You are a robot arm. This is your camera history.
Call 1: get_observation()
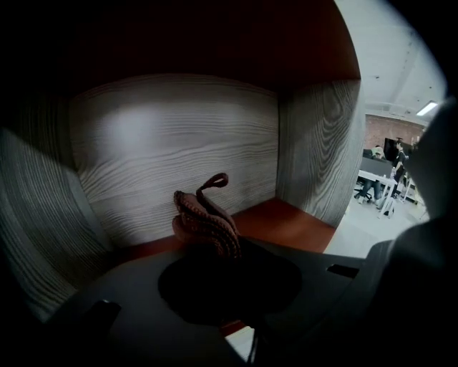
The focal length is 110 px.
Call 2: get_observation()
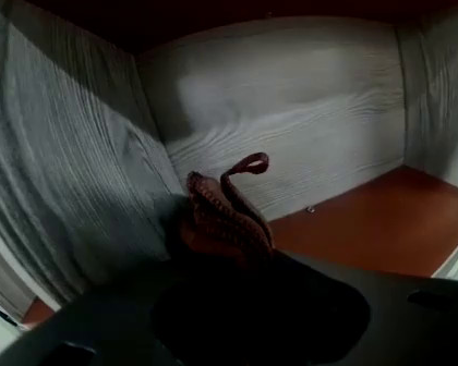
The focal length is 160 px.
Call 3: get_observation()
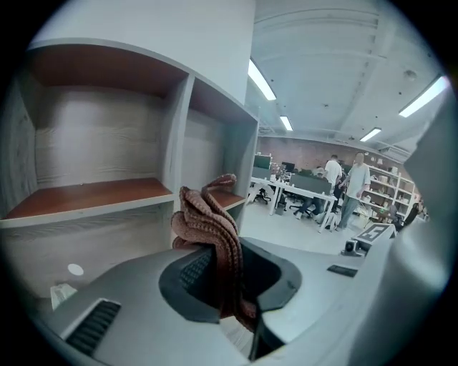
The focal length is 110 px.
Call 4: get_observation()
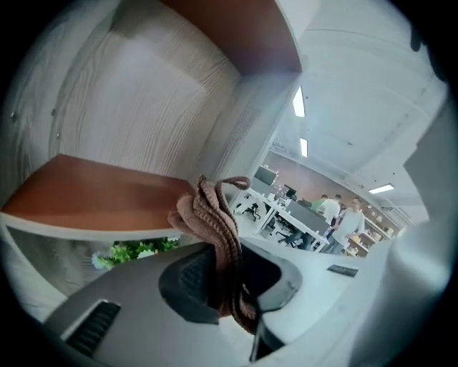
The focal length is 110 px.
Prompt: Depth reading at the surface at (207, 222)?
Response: 9.3 centimetres.

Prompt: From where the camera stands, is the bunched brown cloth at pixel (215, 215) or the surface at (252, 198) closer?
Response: The bunched brown cloth at pixel (215, 215).

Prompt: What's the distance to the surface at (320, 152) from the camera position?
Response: 287.4 centimetres.

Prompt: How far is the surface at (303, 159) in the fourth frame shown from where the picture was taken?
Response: 377.6 centimetres.

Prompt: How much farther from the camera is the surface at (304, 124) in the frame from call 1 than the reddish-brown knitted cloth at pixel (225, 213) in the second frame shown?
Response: 3.7 centimetres.

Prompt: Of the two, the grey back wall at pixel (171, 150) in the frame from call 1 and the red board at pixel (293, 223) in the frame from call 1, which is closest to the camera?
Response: The grey back wall.

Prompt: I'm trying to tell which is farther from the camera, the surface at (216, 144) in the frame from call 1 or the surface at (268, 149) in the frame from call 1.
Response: The surface at (268, 149) in the frame from call 1.

